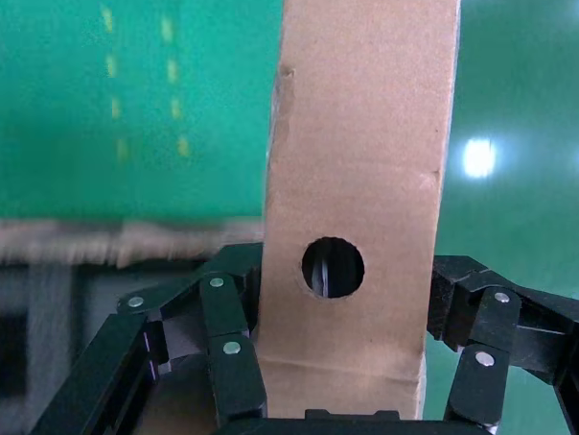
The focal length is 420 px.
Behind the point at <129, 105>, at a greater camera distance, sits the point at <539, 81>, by 11.2 centimetres.
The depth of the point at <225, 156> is 58.9 centimetres.
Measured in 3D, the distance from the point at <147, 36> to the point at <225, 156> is 18.4 centimetres.
